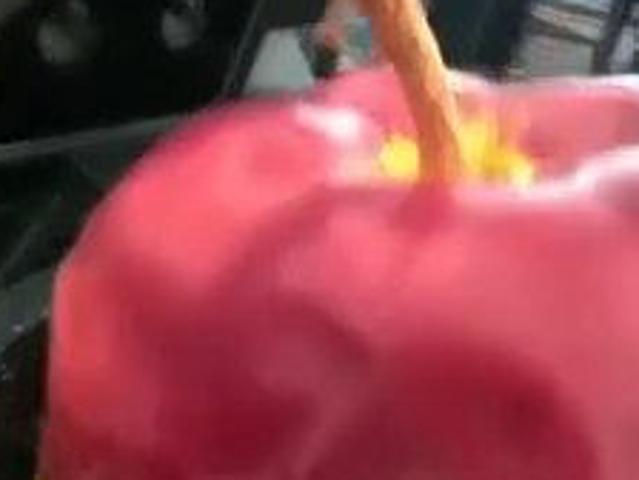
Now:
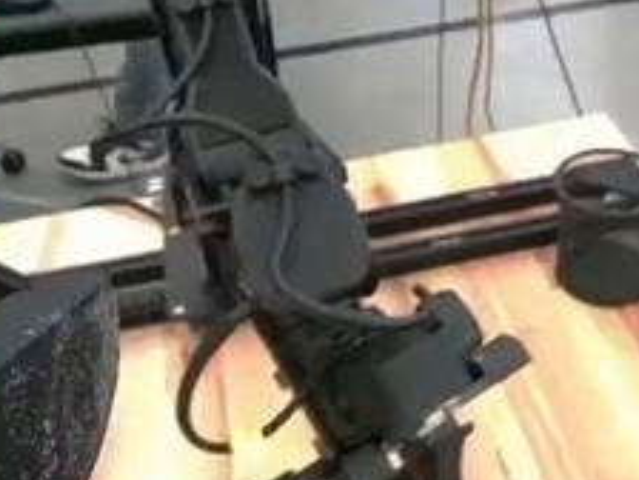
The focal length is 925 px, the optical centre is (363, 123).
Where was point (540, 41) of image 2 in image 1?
hidden
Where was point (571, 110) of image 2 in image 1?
hidden
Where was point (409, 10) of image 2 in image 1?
hidden
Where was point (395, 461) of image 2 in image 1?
out of view
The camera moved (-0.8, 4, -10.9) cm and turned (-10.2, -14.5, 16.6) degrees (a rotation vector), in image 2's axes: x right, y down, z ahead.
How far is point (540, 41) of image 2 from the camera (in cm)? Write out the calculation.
Match in image 1: hidden, so can't triangulate
Estimated depth ≈ 279.6 cm
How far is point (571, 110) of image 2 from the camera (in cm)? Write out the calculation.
Match in image 1: hidden, so can't triangulate
Estimated depth ≈ 245.4 cm
